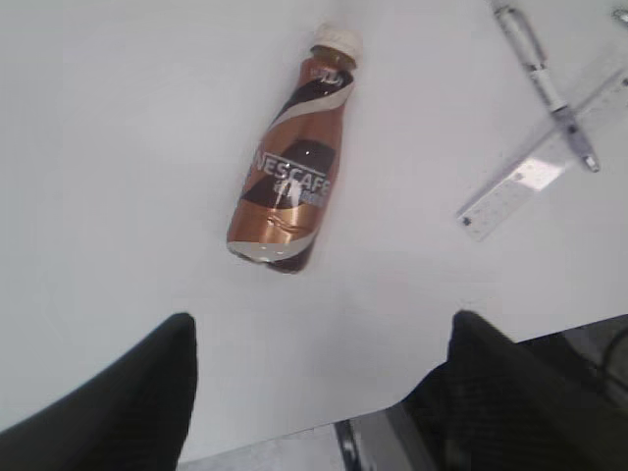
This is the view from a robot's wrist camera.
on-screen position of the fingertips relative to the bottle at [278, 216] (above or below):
below
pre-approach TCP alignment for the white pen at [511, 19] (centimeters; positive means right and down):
(13.6, -8.1)
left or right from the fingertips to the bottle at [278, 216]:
left
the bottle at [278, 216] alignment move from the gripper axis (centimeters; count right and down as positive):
(-2.6, 3.3)
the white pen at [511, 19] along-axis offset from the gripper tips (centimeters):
27.4
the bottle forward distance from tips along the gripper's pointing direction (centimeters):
17.8
